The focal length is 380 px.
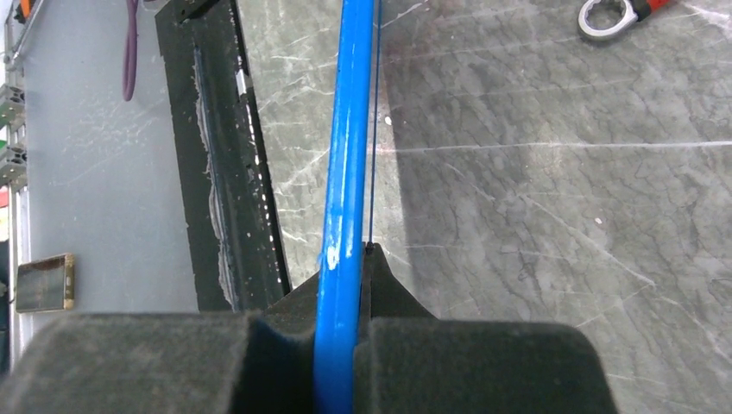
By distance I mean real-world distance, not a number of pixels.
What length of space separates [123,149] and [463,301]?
47.8 cm

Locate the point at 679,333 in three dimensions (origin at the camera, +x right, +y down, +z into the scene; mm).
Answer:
(176, 73, 212)

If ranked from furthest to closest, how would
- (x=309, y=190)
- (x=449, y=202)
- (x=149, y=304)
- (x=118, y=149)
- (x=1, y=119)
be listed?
(x=1, y=119) → (x=118, y=149) → (x=149, y=304) → (x=309, y=190) → (x=449, y=202)

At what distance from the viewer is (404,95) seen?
31.0cm

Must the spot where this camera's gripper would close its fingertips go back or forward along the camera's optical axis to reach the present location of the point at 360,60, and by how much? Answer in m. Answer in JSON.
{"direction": "back", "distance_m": 0.070}

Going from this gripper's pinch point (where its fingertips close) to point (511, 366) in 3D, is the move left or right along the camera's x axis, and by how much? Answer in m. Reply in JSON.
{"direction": "right", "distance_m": 0.018}

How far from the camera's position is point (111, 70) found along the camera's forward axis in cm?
53.1

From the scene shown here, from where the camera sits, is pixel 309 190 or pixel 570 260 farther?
pixel 309 190

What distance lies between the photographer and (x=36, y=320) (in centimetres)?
56.4

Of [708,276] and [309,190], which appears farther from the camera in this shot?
[309,190]

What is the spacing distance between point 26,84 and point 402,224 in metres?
0.78

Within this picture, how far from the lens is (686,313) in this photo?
0.693 feet

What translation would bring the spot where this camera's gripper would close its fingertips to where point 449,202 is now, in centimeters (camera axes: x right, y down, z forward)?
(6.4, -2.1, 13.4)

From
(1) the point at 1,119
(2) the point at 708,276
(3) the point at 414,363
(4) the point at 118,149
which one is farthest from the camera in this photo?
(1) the point at 1,119

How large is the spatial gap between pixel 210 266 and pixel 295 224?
0.12 meters

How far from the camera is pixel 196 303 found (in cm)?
39.8

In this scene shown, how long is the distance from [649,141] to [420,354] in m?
0.26

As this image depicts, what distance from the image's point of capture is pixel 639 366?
0.719ft

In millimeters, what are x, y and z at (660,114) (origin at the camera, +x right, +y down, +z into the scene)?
(176, -56, 226)

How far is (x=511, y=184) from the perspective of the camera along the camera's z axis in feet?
0.86

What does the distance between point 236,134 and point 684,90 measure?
374 mm

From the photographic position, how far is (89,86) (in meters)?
0.56

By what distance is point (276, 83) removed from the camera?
1.245 ft

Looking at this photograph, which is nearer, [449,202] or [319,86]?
[449,202]

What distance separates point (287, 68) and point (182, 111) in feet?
0.51

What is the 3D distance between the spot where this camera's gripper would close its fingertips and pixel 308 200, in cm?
20.4

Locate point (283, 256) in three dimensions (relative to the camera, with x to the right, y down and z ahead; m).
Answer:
(-0.085, 0.049, 0.355)
